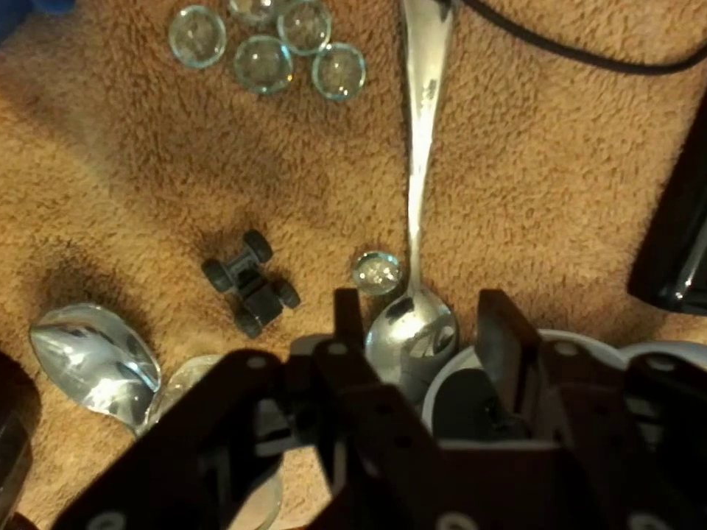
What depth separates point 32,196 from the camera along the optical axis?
7.27 inches

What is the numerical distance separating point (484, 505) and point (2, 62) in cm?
18.8

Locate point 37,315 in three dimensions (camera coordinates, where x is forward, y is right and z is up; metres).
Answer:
(0.199, -0.120, -0.019)

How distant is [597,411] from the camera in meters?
0.10

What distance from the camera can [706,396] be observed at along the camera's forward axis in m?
0.11

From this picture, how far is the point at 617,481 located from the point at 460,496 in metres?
0.02

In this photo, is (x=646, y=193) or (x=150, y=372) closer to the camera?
(x=150, y=372)

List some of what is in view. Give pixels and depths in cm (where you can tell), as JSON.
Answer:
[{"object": "spoon", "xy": [420, 148], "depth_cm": 20.5}, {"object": "clear bead", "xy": [375, 273]}]

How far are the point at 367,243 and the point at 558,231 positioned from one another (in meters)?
0.08

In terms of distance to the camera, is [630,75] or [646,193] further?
[646,193]

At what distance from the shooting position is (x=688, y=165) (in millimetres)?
225

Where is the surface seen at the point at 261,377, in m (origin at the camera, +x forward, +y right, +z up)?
(0.112, -0.019, -0.023)

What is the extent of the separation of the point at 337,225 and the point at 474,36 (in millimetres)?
84

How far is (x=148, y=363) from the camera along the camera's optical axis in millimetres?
203

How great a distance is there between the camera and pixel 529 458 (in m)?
0.10

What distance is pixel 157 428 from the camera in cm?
9.5

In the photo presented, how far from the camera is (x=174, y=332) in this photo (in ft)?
0.69

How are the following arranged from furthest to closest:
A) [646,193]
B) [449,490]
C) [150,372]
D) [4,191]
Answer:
[646,193], [150,372], [4,191], [449,490]
